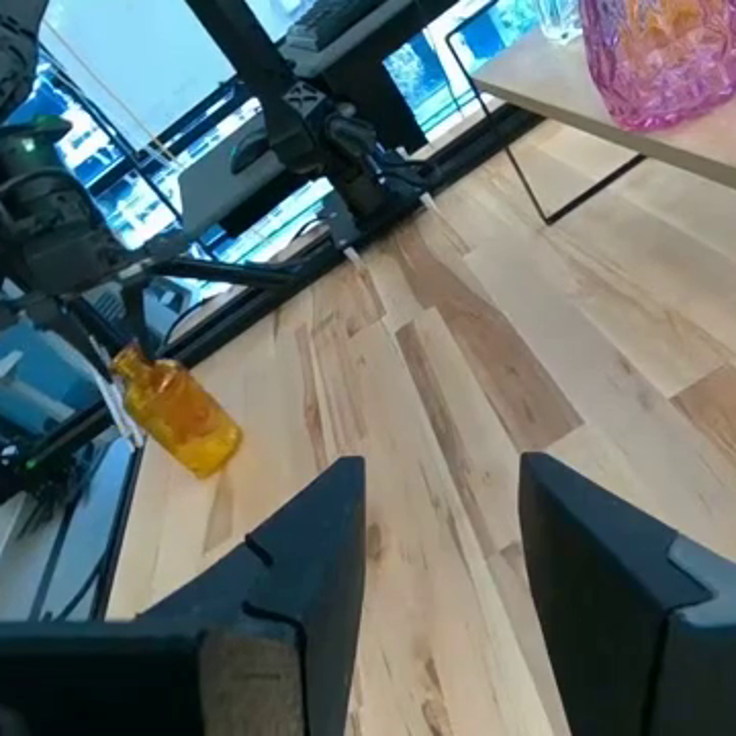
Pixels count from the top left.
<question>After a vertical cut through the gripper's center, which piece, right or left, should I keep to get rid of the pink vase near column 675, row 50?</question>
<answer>left</answer>
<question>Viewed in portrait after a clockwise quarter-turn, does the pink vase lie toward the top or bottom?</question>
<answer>bottom</answer>
